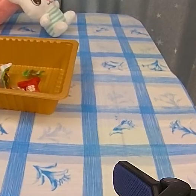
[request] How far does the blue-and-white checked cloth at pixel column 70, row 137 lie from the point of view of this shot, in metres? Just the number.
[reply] 0.474
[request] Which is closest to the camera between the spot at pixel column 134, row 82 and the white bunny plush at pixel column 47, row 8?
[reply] spot at pixel column 134, row 82
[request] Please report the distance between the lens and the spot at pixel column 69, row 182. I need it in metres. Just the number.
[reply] 0.398
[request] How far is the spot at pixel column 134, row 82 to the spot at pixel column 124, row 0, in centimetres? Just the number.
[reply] 52.8
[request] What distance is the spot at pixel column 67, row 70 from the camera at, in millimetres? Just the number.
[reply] 528
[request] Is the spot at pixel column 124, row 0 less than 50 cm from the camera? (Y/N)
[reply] N
